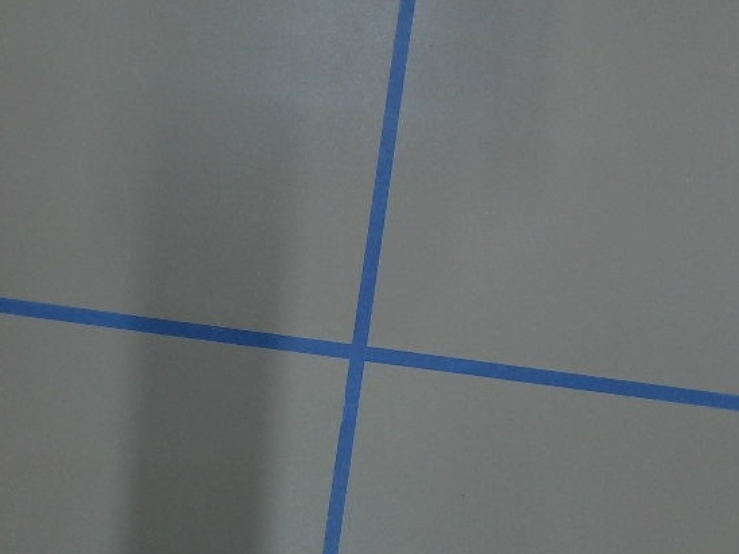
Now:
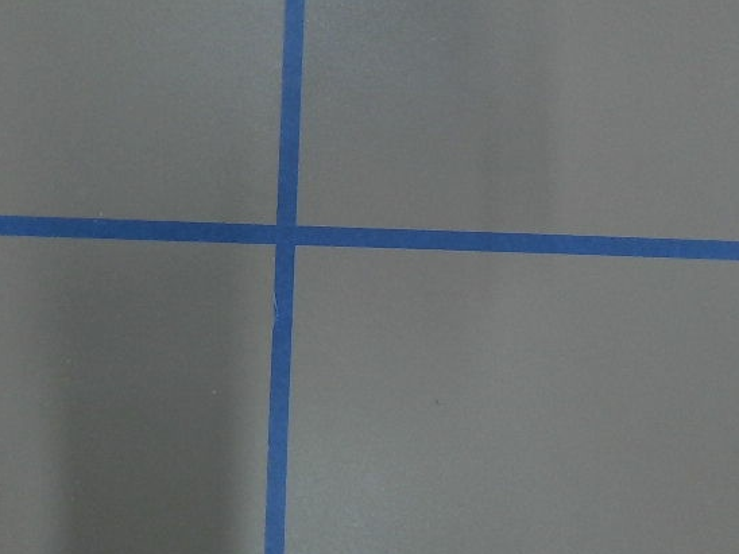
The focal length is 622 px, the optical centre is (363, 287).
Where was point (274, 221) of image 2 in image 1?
[350, 341]
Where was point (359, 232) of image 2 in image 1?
[415, 356]
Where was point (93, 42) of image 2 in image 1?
[228, 191]
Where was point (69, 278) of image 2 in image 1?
[188, 369]
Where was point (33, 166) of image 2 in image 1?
[171, 281]
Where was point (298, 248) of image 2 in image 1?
[367, 364]
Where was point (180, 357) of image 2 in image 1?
[266, 439]
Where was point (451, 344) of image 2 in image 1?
[477, 451]
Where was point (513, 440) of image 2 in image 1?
[519, 532]
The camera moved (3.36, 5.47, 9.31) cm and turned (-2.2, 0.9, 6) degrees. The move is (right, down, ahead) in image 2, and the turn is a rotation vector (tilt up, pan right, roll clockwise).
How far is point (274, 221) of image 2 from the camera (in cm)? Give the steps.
Match in image 1: (350, 341)
Lens distortion: small
With the camera's turn undone = (350, 341) rotated by (2.2, -0.9, -6) degrees = (345, 319)
Disparity in y = 319 − 221 = 98 px
Pixels from centre = 319 − 287 = 32 px
Depth = (focal length × move down − pixels from centre × move ahead) ÷ disparity = (622 × 5.47 − 32 × 9.31) ÷ 98 = (3402.34 − 297.92) ÷ 98 = 3104.42 ÷ 98 = 31.7 cm
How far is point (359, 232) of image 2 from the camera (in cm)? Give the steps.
Match in image 1: (415, 356)
Lens distortion: small
With the camera's turn undone = (415, 356) rotated by (2.2, -0.9, -6) degrees = (411, 327)
Disparity in y = 327 − 232 = 95 px
Pixels from centre = 327 − 287 = 40 px
Depth = (focal length × move down − pixels from centre × move ahead) ÷ disparity = (622 × 5.47 − 40 × 9.31) ÷ 95 = (3402.34 − 372.4) ÷ 95 = 3029.94 ÷ 95 = 31.9 cm
